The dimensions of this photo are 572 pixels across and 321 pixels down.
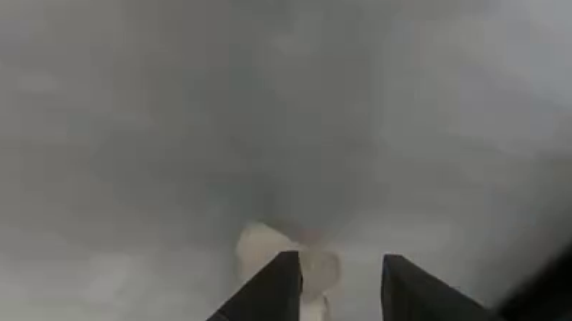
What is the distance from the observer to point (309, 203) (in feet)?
0.374

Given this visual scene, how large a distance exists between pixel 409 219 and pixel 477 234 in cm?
2.3

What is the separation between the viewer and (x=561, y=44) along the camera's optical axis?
92 mm

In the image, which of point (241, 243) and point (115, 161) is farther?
point (241, 243)

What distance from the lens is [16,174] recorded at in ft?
0.326

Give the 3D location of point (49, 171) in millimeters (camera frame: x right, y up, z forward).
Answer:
(-49, -2, 100)

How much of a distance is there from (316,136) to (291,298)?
36 millimetres

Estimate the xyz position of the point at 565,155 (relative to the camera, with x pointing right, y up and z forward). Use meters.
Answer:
(0.068, 0.001, 0.112)

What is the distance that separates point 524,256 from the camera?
13.9 centimetres

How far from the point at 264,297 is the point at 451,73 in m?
0.057

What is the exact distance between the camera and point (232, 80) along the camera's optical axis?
9.0cm

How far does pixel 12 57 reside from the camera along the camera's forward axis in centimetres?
8.3

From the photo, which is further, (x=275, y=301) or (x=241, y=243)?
(x=241, y=243)

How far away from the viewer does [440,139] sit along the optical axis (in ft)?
0.344

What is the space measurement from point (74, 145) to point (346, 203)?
0.062m

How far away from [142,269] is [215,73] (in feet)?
0.204

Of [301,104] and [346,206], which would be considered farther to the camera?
[346,206]

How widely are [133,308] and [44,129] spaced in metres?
0.064

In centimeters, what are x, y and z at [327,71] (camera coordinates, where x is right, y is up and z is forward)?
(0.8, 1.7, 9.1)

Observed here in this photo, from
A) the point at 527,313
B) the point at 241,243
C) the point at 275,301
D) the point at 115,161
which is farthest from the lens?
the point at 527,313

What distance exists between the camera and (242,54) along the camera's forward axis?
0.087 m

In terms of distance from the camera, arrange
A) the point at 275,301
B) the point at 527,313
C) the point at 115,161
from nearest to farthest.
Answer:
the point at 275,301, the point at 115,161, the point at 527,313

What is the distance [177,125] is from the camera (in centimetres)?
9.5
